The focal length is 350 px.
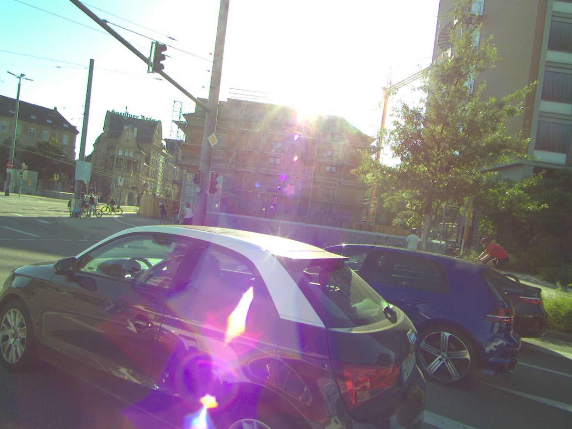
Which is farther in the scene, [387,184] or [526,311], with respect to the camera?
[387,184]

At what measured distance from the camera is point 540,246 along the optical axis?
23.6 metres

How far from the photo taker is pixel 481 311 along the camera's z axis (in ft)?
13.3

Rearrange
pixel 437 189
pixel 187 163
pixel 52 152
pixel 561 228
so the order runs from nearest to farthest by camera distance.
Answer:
pixel 437 189, pixel 561 228, pixel 187 163, pixel 52 152

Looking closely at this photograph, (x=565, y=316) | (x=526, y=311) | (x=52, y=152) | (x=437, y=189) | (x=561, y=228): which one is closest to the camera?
(x=526, y=311)

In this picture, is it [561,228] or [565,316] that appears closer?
[565,316]

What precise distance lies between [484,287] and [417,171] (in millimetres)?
5431

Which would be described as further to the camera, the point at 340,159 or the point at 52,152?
the point at 52,152

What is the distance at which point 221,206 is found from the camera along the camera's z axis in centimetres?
2901

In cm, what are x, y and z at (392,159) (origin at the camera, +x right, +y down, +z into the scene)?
(292, -145, 996)

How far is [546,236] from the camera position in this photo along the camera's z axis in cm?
2857

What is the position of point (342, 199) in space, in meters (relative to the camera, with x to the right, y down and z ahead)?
(6.09, -1.56, 38.58)

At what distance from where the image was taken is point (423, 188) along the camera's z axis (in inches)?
358

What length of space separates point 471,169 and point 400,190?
214 cm

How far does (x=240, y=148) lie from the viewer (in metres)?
36.2

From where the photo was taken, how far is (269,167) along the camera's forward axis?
37.2m

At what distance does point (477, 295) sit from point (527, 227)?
99.1ft

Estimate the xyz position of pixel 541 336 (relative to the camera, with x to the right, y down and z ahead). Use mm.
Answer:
(4235, 1950, 6048)

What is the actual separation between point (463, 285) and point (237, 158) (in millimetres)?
35324

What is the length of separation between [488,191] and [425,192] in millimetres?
1371

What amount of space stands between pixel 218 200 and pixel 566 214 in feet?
77.5

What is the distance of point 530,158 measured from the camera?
26.9ft

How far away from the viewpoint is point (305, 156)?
38504 mm
